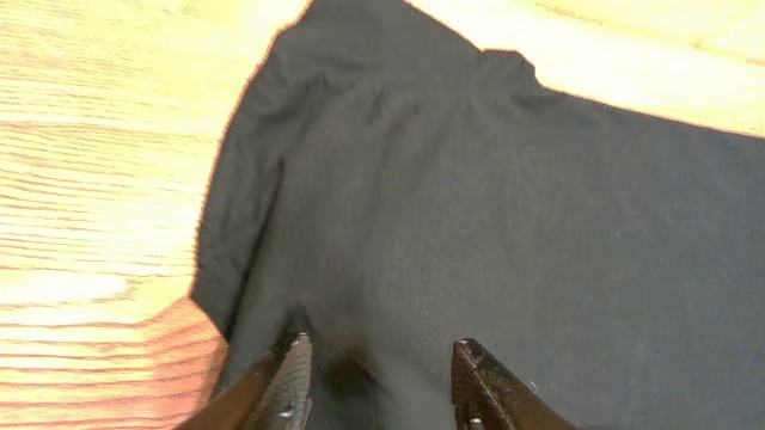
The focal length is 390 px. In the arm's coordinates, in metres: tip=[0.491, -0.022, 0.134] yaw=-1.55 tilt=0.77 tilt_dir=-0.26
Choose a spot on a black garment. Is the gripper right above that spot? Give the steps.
Black garment: pixel (447, 203)
Where the gripper would land: (318, 336)
Offset right in the image ≈ 0.085 m
Offset up in the image ≈ 0.089 m
Image right, in the arm's axes = (cos(yaw), sin(yaw)) = (cos(-1.55), sin(-1.55)) = (0.021, -1.000)
Image up, in the arm's axes = (-sin(yaw), cos(yaw)) = (1.000, 0.021)
Move = offset right · image right + offset up · image up = 0.085 · (0.021, -1.000) + 0.089 · (1.000, 0.021) = (0.091, -0.083) m
Goal = tip + move = (0.491, -0.022) + (0.091, -0.083) = (0.582, -0.105) m
Length of the move = √(0.091² + (-0.083)²) = 0.123 m
Lined up (within 0.02 m)? 0.123 ≥ 0.02, so no
